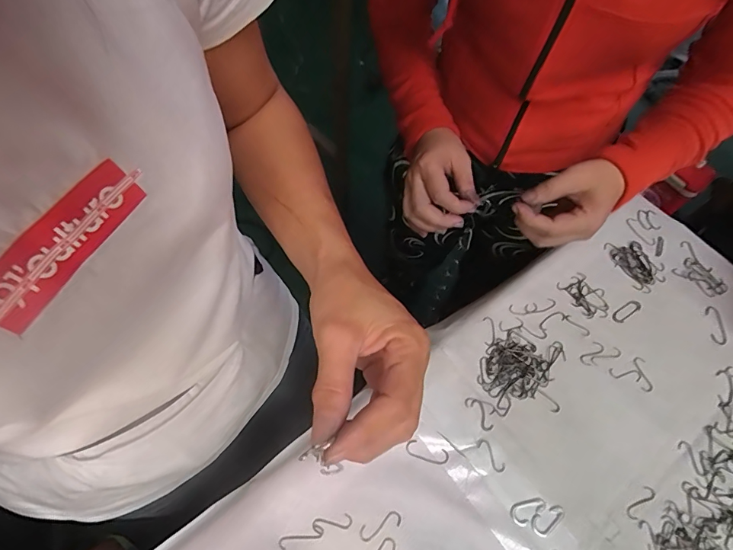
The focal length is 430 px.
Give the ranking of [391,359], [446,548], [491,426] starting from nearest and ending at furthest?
1. [391,359]
2. [446,548]
3. [491,426]

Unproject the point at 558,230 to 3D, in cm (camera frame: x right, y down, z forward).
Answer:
(17.5, -4.1, 38.8)

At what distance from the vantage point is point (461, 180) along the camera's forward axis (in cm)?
44.6

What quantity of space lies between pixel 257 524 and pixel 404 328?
0.289 m

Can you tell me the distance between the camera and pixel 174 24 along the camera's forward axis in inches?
7.74

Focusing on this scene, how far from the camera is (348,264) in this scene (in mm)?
263

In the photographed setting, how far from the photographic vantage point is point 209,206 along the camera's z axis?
23.2 centimetres

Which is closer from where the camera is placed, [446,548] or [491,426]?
[446,548]

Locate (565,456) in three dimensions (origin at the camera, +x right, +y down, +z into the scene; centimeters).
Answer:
(20.5, 18.7, 43.9)

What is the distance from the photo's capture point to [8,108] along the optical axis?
0.491ft

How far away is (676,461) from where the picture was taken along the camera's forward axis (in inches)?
17.43

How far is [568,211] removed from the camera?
1.295ft

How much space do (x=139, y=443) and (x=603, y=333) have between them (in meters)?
0.496

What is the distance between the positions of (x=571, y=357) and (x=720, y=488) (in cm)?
18.3

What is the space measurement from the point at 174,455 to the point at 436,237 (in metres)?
0.506

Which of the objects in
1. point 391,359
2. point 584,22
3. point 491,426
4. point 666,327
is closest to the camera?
point 391,359

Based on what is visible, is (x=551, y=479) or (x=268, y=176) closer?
(x=268, y=176)

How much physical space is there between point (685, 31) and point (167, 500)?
1279 millimetres

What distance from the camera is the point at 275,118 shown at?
1.123 ft

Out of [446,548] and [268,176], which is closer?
[268,176]

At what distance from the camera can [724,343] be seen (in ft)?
1.661

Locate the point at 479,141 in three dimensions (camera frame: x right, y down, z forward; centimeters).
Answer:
(13.7, -16.2, 51.8)

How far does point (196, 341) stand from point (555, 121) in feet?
1.426
